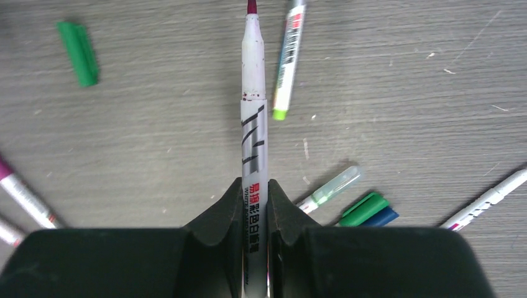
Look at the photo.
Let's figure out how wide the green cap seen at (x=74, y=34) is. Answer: 1.5 centimetres
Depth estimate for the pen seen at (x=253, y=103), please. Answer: 11.3 centimetres
